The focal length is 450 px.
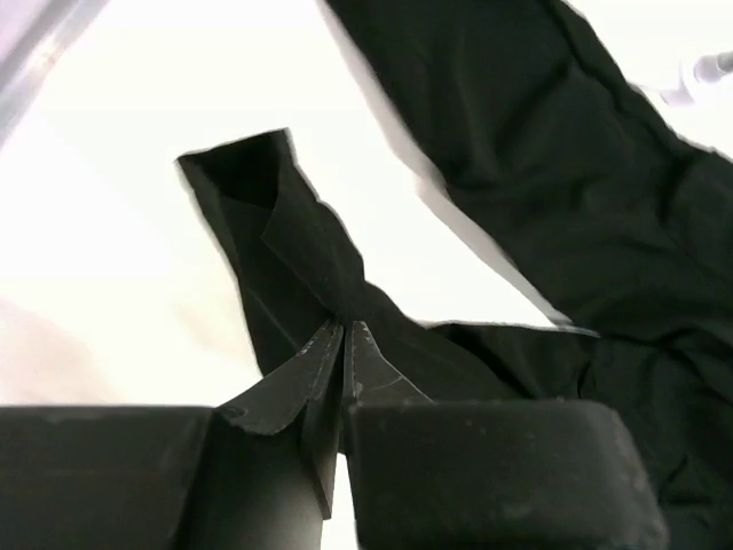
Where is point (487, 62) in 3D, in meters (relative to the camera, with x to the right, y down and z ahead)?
(0.099, -0.183, 0.373)

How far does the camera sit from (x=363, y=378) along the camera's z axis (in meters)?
0.093

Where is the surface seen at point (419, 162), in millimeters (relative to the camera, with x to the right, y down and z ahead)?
(43, -102, 382)

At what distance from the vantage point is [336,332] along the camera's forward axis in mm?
130

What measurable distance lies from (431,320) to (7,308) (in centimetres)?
31.6

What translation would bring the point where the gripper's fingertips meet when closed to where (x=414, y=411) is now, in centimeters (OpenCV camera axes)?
(0.9, -0.6, -11.6)

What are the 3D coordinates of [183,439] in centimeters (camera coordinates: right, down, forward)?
(-1.4, 1.2, 3.3)

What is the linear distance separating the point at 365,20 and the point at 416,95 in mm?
75

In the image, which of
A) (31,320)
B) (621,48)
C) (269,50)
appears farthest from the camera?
(621,48)

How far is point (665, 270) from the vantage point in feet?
1.325

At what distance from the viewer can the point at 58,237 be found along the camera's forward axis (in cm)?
32.6

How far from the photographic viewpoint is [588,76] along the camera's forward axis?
15.34 inches

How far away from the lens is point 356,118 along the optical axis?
37.5 centimetres

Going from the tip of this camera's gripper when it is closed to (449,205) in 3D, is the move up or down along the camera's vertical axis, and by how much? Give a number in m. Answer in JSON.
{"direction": "up", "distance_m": 0.081}

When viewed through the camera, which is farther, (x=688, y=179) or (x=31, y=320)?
(x=688, y=179)

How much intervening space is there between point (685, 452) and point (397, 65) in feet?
1.391

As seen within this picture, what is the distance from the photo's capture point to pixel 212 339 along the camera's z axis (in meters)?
0.341

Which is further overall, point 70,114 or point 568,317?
point 568,317

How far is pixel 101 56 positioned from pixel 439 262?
0.311 m

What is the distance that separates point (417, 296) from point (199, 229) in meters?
0.181

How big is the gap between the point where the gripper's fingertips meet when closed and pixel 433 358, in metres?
0.211

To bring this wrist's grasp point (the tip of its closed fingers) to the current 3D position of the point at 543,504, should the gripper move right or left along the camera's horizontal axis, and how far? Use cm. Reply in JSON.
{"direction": "right", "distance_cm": 1.7}

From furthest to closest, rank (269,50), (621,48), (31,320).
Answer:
1. (621,48)
2. (269,50)
3. (31,320)

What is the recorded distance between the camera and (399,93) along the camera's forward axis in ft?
1.206

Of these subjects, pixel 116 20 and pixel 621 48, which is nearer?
pixel 116 20

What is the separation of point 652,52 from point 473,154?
0.241 meters

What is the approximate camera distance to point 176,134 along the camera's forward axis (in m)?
0.347
